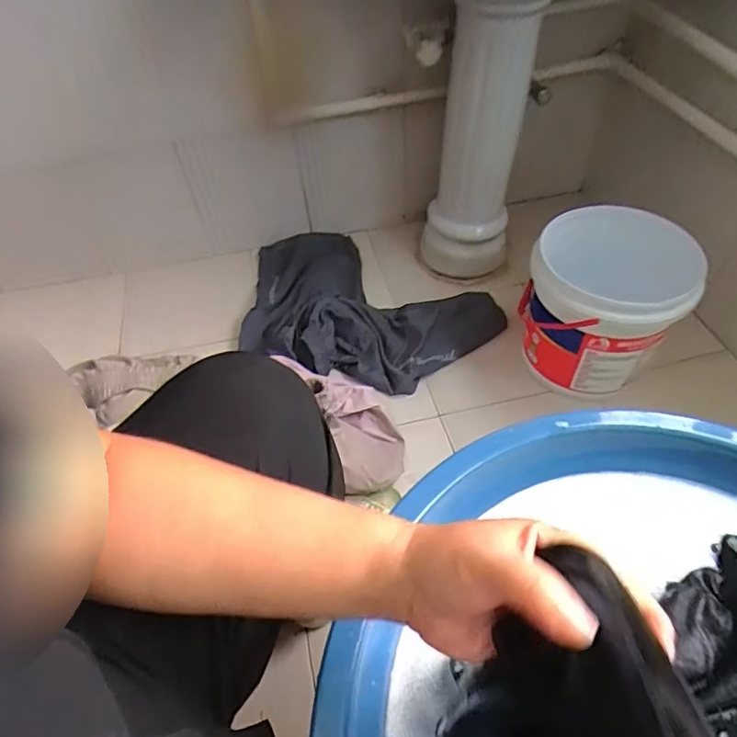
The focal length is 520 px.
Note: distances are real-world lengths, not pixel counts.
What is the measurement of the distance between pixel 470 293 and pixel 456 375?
9.25 inches

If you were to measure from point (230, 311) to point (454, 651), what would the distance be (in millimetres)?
1270

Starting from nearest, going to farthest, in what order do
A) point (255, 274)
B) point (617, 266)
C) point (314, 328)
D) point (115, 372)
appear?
1. point (115, 372)
2. point (617, 266)
3. point (314, 328)
4. point (255, 274)

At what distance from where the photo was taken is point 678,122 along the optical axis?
1.300 m

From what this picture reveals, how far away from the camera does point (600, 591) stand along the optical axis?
0.744ft

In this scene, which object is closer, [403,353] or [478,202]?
[403,353]

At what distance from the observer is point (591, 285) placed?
0.893m

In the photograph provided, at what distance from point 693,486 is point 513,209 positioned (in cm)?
121.6

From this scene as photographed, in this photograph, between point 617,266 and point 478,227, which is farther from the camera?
point 478,227

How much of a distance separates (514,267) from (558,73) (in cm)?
41.2

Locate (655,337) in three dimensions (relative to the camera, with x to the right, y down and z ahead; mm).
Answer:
(474, -51, 858)

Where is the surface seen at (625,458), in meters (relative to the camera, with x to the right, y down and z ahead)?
(0.229, 0.080, 0.464)

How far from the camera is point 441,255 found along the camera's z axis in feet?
4.030

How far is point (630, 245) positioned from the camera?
86.6 centimetres

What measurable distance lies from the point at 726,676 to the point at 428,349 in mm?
714

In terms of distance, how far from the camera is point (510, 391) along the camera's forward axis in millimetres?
978

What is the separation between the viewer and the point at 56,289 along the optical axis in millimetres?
1253

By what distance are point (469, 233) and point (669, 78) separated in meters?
0.557

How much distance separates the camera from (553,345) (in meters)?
0.938

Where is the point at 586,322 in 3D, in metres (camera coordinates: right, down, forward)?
(0.338, -0.072, 0.806)

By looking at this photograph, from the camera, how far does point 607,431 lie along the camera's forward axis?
458mm

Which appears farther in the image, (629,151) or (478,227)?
(629,151)

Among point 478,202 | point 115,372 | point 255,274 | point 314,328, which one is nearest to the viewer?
point 115,372
